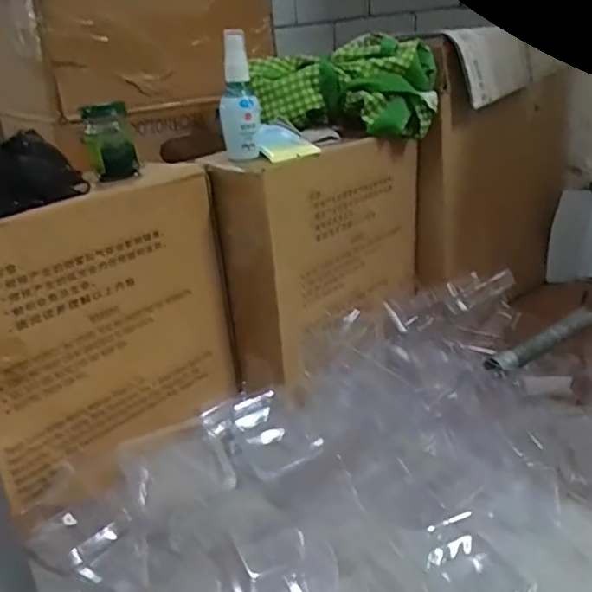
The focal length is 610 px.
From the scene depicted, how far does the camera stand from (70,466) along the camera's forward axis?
1.773 ft

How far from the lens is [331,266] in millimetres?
672

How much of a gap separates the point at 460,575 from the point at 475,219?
50.7 centimetres

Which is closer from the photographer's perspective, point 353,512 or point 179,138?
point 353,512

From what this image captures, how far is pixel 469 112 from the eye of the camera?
765 millimetres

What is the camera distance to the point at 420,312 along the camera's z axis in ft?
2.39

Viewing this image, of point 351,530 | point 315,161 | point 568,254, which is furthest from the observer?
point 568,254

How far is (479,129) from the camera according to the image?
787 mm

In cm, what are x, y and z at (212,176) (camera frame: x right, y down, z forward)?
(-8.3, -12.0, 60.4)

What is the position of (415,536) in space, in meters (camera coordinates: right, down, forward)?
(0.095, 0.191, 0.483)

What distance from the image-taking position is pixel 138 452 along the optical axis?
1.810ft

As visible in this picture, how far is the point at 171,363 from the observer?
0.61 metres

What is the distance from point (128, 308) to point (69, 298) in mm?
62

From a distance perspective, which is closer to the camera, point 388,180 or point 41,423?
point 41,423

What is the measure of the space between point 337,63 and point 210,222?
0.804ft

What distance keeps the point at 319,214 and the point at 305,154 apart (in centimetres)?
6.4

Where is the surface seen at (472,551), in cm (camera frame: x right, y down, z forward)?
(13.7, 19.8, 47.0)

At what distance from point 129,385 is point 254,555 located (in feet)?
0.65

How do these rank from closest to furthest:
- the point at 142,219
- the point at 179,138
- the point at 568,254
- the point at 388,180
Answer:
the point at 142,219 < the point at 388,180 < the point at 179,138 < the point at 568,254

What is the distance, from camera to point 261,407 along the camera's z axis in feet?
2.05

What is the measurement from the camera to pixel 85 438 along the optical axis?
1.796ft

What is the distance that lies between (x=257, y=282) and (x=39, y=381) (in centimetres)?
22.6

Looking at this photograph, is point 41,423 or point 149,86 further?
point 149,86
